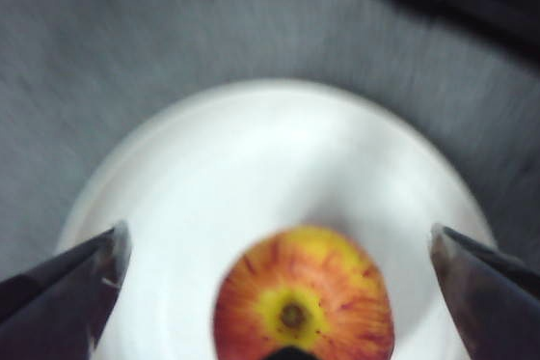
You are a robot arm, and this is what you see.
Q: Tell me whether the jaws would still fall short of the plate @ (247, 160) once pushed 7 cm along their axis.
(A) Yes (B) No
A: A
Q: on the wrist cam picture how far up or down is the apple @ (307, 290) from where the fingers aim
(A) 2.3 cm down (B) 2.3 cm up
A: A
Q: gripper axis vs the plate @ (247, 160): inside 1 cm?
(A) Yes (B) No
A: B
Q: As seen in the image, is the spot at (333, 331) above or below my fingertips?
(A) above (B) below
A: B
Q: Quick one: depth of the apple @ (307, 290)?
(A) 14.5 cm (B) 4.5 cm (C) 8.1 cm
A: A
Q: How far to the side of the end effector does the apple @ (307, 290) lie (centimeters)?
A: 0.8 cm right.
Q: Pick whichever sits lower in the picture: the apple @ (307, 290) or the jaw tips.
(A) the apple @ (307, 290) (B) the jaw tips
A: A
